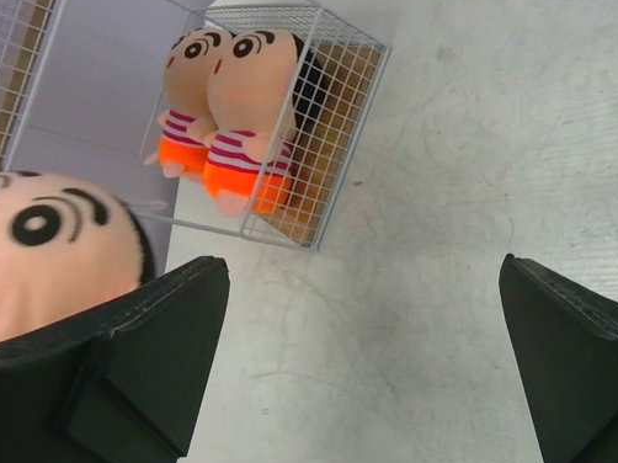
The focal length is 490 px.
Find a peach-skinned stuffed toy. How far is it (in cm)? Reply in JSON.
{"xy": [182, 154], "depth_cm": 53.5}
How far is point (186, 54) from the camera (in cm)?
51.7
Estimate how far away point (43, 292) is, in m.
0.195
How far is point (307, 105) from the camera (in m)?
0.437
